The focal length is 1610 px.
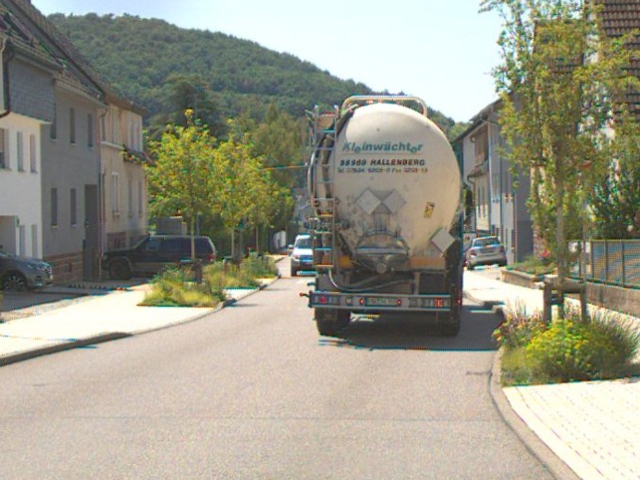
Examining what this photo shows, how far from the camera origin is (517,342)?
21.5m

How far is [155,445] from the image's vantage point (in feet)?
43.1

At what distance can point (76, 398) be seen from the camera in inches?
683

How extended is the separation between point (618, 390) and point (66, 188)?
42.9 m

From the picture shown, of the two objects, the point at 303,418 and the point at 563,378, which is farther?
the point at 563,378

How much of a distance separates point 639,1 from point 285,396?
34174 mm

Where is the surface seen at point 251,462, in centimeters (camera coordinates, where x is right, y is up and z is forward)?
(-50, -157, 1191)

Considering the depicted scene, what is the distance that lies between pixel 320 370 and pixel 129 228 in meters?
55.2

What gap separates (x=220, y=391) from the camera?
18.0 m

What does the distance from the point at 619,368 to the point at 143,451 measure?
7.42 m

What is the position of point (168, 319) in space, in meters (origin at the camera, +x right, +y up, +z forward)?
(-3.11, -1.56, 33.28)

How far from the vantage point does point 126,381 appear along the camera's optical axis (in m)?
19.5

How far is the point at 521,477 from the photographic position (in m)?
11.1

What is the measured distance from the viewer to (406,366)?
2146 cm

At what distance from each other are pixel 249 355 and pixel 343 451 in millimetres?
10865

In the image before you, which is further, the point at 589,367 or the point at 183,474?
the point at 589,367

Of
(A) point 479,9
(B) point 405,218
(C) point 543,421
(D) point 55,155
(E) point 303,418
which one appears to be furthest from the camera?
(D) point 55,155

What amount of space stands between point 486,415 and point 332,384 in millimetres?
3587

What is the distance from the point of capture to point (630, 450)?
11.9 meters

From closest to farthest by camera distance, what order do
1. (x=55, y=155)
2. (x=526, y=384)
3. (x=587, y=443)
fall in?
1. (x=587, y=443)
2. (x=526, y=384)
3. (x=55, y=155)

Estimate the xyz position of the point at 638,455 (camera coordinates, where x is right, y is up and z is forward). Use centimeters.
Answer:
(233, -151, 1169)

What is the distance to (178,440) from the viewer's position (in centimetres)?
1354

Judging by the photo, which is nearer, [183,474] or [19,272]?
[183,474]
